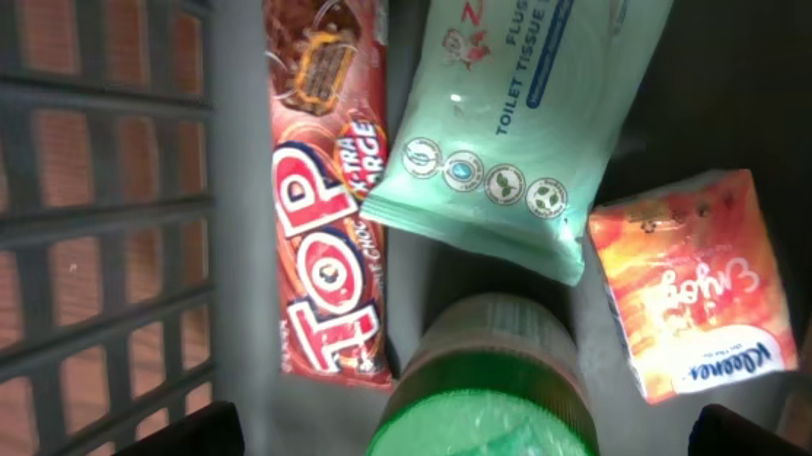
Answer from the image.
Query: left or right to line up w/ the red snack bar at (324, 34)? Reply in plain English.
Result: Confirmed: left.
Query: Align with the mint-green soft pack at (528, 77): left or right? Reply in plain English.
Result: Should be right.
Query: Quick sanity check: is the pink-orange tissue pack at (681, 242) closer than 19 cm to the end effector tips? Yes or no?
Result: Yes.
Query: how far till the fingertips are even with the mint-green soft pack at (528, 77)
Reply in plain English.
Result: Still 9.6 cm.
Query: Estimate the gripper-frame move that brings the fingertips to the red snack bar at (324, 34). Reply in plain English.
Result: Move 4.8 cm to the left, 7.2 cm up and 11.5 cm forward.
